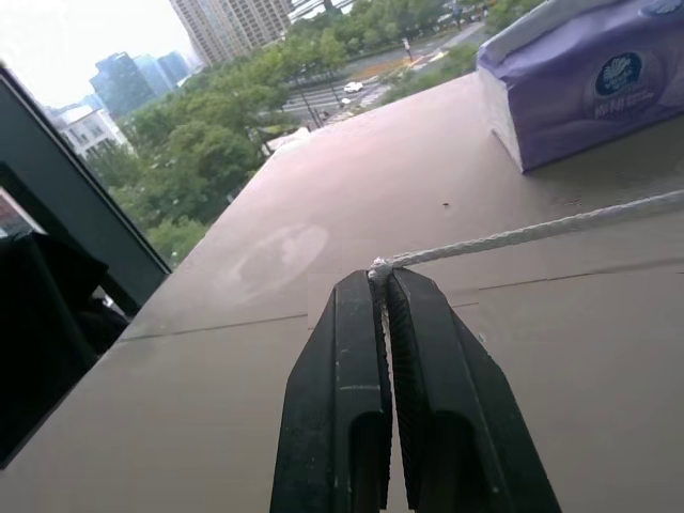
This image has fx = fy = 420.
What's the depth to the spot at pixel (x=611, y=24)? Roughly 10.8 inches.
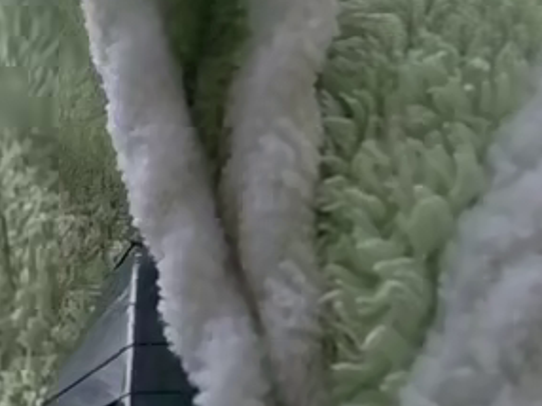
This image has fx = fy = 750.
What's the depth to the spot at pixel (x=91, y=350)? Roughly 2.6 inches.
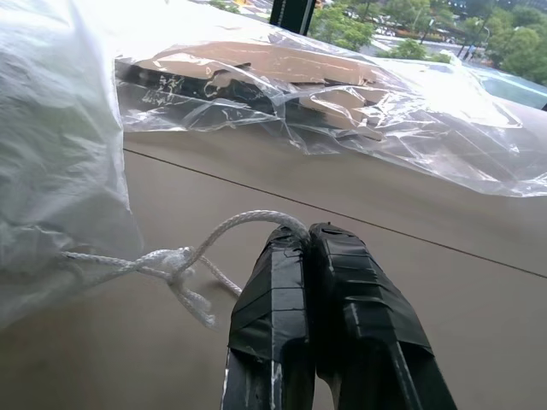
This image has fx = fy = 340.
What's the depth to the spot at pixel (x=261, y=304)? Roughly 2.5 inches.
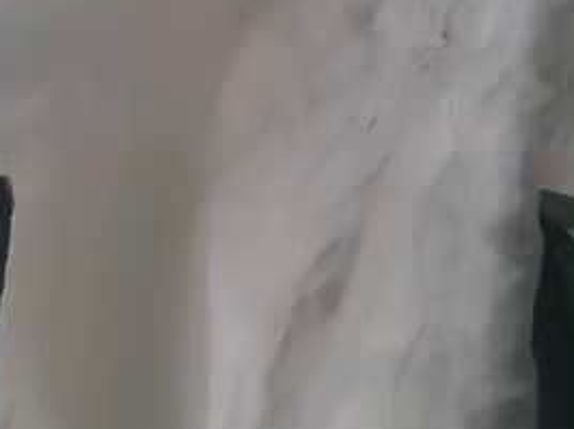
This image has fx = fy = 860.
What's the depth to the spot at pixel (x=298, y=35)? Roughly 6.9 inches.
